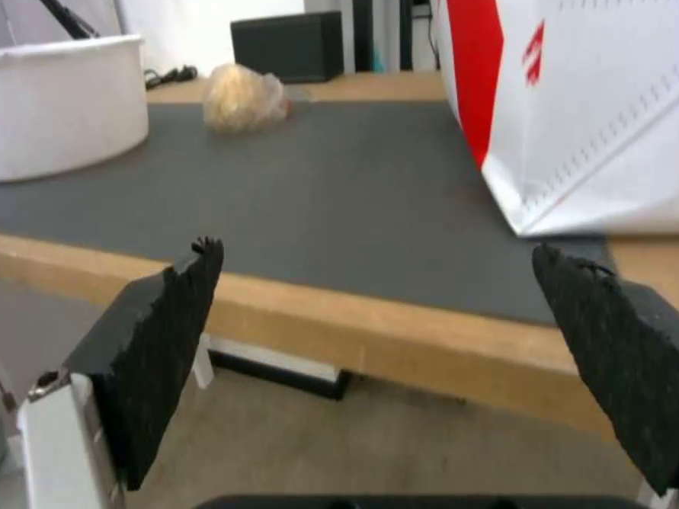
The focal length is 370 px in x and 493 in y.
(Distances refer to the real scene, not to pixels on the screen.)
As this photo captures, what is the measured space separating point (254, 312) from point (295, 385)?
113.8cm

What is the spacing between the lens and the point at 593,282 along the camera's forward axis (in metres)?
0.093

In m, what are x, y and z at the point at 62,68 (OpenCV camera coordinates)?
(-0.276, -0.139, 0.371)

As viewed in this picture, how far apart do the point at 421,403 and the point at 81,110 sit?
3.577 ft

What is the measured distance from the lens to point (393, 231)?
244 mm

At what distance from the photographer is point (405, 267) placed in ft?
0.693

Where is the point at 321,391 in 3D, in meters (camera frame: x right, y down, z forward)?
(-0.059, 0.347, 1.257)

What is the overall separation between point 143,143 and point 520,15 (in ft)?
1.545

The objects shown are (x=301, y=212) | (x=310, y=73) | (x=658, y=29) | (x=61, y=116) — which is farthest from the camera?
(x=310, y=73)

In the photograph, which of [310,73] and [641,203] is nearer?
[641,203]

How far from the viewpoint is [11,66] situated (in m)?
0.352

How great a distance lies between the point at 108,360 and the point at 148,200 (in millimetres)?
301

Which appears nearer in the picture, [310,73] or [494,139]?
[494,139]

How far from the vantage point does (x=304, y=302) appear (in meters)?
0.200

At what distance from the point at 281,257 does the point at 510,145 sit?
0.146 meters

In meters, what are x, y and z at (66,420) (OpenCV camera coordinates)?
(-0.048, 0.022, 0.066)

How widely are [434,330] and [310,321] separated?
0.063 metres

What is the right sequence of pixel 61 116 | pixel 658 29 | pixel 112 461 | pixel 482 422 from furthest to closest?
pixel 482 422, pixel 61 116, pixel 658 29, pixel 112 461

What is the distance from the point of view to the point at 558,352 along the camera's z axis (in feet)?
0.500

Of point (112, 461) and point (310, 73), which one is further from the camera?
point (310, 73)

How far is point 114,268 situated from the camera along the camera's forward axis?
0.258 m

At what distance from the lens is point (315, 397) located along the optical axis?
49.60 inches

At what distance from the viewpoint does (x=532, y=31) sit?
18.7cm
